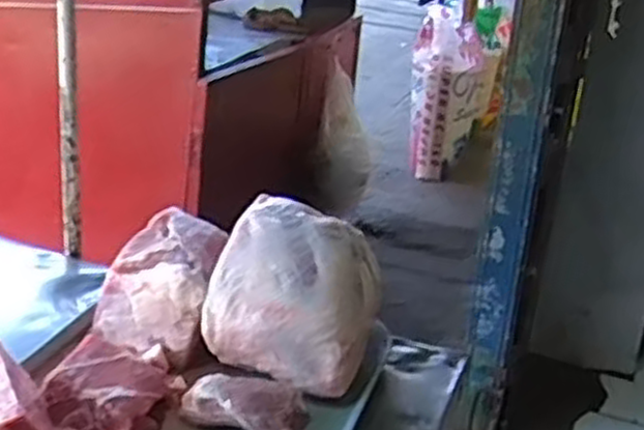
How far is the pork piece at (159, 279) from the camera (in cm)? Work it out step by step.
Opposite edges: (193, 215), (138, 351)
Physical span ~ 16.1 cm
Span in the image = sqrt((193 - 138)**2 + (351 - 215)**2) = 147 px
Focal length ~ 800 px
Distance from the camera = focal length * physical span / span in the image = 800 * 16.1 / 147 = 87.6 cm
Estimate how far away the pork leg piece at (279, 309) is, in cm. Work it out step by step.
Opposite edges: (319, 211), (260, 373)
Physical span ~ 18.5 cm
Span in the image = sqrt((319 - 260)**2 + (373 - 211)**2) = 172 px
Distance from the camera = focal length * physical span / span in the image = 800 * 18.5 / 172 = 86.0 cm
